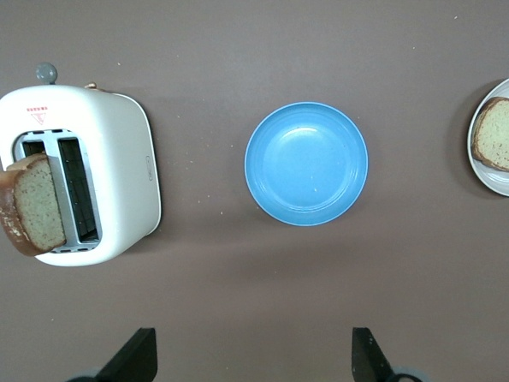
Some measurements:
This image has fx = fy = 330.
When the gripper slides sideways to push the toaster, which side of the gripper leads, left or right, from the camera's view?
left
If an object sitting exactly at the photo's centre swapped places with the toaster, which way would that object move, left or right?
left
